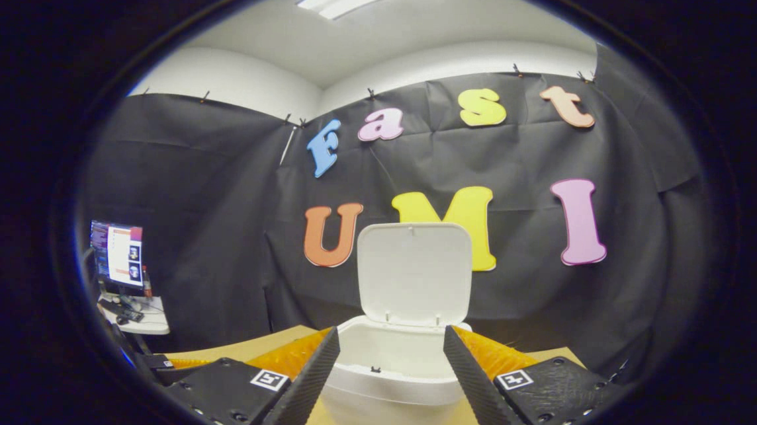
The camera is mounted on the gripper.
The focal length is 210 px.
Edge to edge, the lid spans 18.7 centimetres.
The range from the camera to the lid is 33.4 centimetres.
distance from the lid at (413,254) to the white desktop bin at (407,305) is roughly 9.7 centimetres
